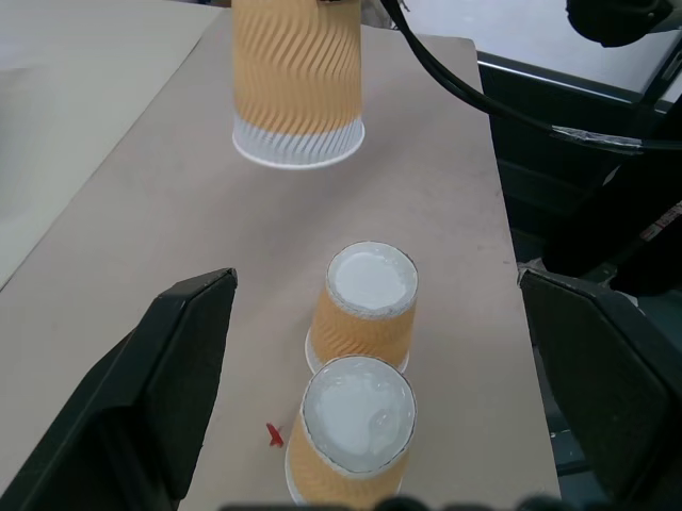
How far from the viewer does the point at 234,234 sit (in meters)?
0.350

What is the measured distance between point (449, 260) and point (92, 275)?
0.281 metres

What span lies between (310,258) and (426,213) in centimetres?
12.0

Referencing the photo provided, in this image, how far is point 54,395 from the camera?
25.4 cm

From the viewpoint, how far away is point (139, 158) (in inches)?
15.97

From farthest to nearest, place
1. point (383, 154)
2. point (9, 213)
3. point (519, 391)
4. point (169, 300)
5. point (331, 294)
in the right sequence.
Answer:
point (383, 154) > point (9, 213) > point (519, 391) > point (331, 294) > point (169, 300)

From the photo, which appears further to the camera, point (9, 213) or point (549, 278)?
point (9, 213)

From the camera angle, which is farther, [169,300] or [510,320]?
[510,320]

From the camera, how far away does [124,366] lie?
6.3 centimetres

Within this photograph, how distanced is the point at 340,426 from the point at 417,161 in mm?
321

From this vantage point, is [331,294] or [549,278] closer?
[549,278]

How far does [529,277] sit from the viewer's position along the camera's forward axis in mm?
101

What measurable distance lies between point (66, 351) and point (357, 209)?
0.247m

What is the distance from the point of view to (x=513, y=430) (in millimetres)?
260

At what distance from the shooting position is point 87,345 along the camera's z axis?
0.277m

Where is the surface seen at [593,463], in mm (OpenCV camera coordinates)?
(44, 37, 73)

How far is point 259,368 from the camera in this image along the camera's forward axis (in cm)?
27.4

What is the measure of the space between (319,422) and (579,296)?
12.7 cm

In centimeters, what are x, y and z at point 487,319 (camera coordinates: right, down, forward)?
(10.8, 4.7, 31.4)

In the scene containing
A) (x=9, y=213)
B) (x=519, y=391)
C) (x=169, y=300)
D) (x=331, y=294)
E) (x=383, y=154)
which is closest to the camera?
(x=169, y=300)

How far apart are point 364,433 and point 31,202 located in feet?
1.167

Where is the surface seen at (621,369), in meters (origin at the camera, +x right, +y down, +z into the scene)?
(0.045, 0.018, 0.067)

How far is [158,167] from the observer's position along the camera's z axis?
398 mm
